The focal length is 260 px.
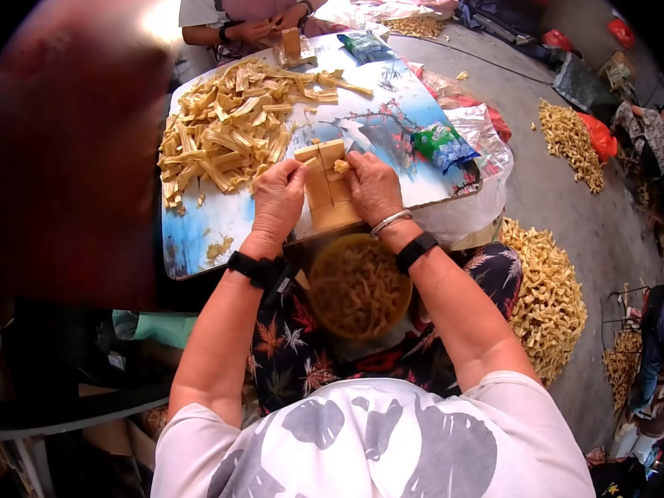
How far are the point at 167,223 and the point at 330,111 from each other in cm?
38.0

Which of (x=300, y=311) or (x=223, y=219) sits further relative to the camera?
(x=300, y=311)

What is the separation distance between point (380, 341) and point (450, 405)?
0.55 metres

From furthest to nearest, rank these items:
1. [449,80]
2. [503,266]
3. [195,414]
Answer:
[449,80]
[503,266]
[195,414]

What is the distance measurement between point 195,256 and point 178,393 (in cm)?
24.3

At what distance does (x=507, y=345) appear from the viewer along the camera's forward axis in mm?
231

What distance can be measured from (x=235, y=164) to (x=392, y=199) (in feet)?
0.91

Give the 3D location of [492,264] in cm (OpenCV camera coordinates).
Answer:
(28.5, 2.2, 39.3)

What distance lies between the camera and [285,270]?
34.8 cm

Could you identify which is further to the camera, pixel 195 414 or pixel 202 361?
pixel 202 361

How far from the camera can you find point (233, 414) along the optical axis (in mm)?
249

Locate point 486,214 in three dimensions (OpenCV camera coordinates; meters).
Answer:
(0.334, -0.081, 0.483)

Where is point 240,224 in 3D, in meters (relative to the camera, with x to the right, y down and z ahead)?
(-0.149, -0.042, 0.403)

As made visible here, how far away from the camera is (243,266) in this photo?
28.8cm

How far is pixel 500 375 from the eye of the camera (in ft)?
0.67

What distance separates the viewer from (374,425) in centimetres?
23.6

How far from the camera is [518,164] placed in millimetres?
887

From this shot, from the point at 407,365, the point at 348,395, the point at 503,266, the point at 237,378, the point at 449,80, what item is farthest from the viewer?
the point at 449,80

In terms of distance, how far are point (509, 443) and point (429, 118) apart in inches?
20.39

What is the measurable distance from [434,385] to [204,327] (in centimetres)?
38.7

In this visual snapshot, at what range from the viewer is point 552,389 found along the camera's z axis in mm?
636

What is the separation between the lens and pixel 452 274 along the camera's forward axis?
28.8cm
